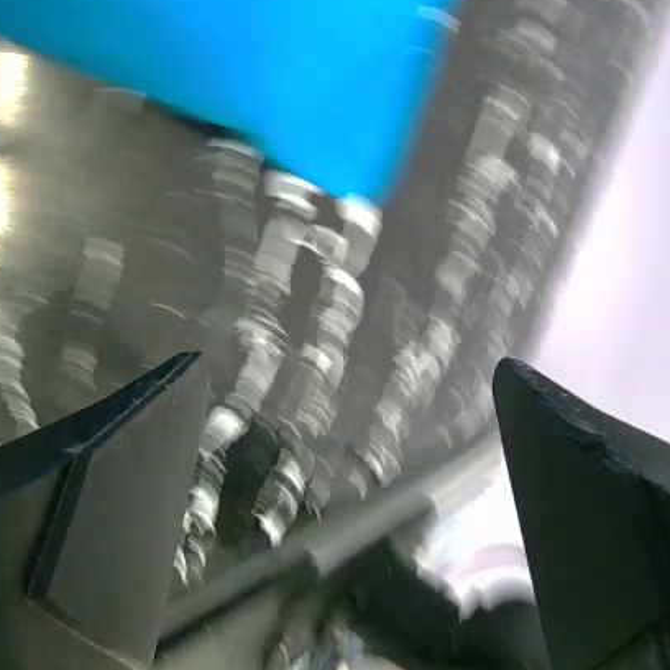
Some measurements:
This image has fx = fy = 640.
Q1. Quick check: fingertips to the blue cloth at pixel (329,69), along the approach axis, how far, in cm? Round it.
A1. Around 11 centimetres

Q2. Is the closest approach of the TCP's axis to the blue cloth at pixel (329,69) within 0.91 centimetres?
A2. No

